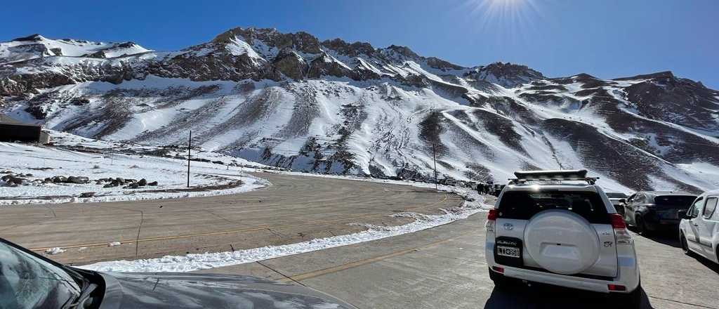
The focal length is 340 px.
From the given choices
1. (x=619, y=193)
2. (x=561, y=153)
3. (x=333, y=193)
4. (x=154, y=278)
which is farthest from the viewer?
(x=561, y=153)

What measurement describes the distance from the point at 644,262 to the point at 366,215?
977 centimetres

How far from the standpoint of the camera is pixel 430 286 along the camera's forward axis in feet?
18.1

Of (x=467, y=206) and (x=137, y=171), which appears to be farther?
(x=137, y=171)

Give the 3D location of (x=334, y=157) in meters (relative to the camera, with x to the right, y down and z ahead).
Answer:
(-5.12, 0.65, 69.00)

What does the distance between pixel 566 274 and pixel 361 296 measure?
2792 mm

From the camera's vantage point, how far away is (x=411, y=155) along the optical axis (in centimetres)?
7206

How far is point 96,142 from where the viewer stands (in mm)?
72688

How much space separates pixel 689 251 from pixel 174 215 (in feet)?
52.3

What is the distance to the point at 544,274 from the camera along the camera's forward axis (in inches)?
175

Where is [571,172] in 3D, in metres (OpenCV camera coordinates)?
(3.63, 0.31, 5.75)

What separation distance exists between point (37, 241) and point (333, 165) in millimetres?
57773

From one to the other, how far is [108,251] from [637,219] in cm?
1534

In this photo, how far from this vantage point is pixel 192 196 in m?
22.1

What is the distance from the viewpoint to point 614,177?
217 feet

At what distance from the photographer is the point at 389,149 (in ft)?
249

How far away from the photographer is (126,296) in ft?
6.00

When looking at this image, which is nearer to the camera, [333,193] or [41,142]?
[333,193]

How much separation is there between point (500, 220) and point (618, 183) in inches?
2945

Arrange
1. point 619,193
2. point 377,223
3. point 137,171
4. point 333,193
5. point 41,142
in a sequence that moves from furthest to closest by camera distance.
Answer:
point 41,142 → point 137,171 → point 333,193 → point 619,193 → point 377,223

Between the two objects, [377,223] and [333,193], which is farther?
[333,193]

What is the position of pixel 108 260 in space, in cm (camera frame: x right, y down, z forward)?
(-521, 219, 697)

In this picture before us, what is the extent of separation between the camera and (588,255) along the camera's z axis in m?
4.18
